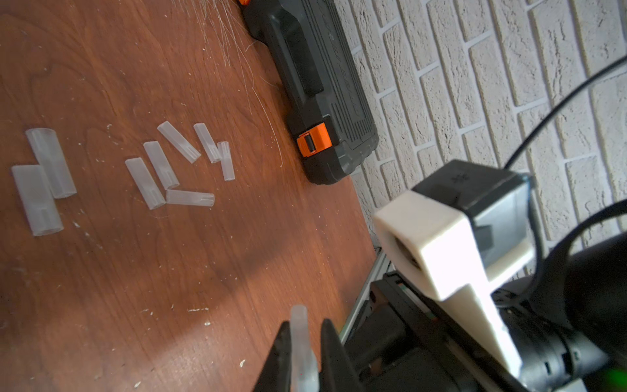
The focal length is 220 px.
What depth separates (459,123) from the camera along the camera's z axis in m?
0.493

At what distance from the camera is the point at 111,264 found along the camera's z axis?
0.160 m

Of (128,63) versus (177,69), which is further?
(177,69)

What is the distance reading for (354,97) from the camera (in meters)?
0.462

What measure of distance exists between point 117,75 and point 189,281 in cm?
18.0

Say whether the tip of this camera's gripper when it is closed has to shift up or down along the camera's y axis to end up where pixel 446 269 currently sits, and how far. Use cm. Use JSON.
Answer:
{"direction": "up", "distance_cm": 2.8}

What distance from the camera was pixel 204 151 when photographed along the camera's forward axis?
0.241 meters

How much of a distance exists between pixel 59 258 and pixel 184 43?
23.4cm

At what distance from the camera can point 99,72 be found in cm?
18.1

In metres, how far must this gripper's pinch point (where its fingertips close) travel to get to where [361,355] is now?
0.046

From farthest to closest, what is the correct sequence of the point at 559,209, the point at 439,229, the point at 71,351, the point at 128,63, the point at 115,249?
the point at 559,209, the point at 128,63, the point at 115,249, the point at 71,351, the point at 439,229

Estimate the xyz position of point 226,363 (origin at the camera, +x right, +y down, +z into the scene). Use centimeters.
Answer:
(-7.7, 14.2, 20.7)

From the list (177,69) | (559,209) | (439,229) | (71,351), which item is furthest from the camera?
(559,209)

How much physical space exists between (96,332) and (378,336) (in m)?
0.181

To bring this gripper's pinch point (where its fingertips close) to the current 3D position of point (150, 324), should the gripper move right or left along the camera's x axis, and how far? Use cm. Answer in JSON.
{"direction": "left", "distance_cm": 12.2}

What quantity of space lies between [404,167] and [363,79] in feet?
0.764

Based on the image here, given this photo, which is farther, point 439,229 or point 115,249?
point 115,249

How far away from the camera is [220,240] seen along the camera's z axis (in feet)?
0.762

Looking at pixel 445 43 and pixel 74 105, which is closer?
pixel 74 105

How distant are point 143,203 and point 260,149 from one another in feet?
0.531

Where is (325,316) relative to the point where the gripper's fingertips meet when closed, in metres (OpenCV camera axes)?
(0.025, 0.115, 0.246)

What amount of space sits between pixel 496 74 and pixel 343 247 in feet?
1.472

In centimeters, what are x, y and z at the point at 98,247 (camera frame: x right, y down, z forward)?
(-14.9, 3.0, 15.6)

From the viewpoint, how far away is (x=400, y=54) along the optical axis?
50.9 cm

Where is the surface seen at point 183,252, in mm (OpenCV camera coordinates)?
(-114, 42, 200)

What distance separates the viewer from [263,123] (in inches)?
13.04

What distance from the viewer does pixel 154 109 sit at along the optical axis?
21.0 centimetres
